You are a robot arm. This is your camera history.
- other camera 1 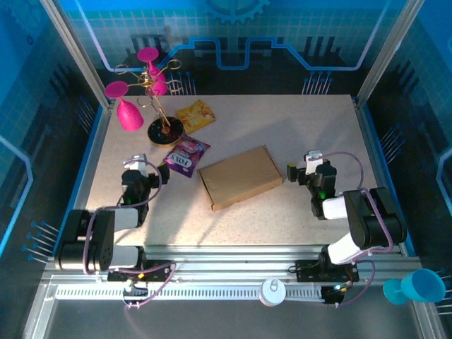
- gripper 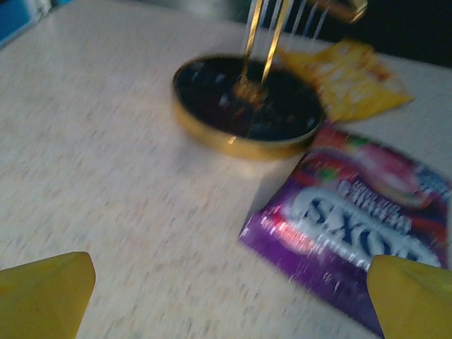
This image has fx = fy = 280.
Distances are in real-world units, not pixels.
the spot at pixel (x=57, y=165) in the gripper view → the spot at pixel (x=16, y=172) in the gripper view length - 27 mm
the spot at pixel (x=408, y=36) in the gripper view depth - 435 mm
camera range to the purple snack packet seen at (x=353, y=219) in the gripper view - 178 mm
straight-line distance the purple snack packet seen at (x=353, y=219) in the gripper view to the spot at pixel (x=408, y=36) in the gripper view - 412 mm
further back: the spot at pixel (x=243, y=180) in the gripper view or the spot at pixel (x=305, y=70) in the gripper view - The spot at pixel (x=305, y=70) in the gripper view
